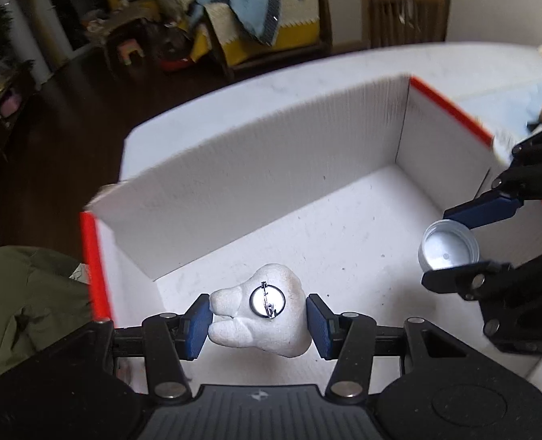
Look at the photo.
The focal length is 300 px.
Operator: Does the spot at pixel column 371, row 57 sit beyond the 1 metre mark from the camera?
[A] No
[B] Yes
Robot: [A] No
Operator: Does the spot at pixel column 74, row 48 sit beyond the 5 metres mark from the camera?
[A] No
[B] Yes
Robot: [A] No
Operator: Does the spot at pixel column 188, row 66 sit beyond the 1.4 metres mark from the camera?
[A] Yes
[B] No
Robot: [A] Yes
Operator: Does the spot at pixel column 96, row 370 sit beyond the 0.03 metres mark from the camera?
[A] Yes
[B] No
Robot: [A] Yes
Operator: Does the spot at pixel column 328, row 160 sit beyond the 0.1 metres mark from the camera?
[A] Yes
[B] No
Robot: [A] Yes
Operator: Does the spot at pixel column 238, row 12 sit beyond the 3 metres mark from the camera?
[A] No
[B] Yes
Robot: [A] No
Operator: If you measured straight from the spot at pixel column 371, row 57 to the spot at pixel column 188, row 66 with a ruler, what would you get?
[A] 2.010 metres
[B] 4.286 metres
Robot: [A] 2.010 metres
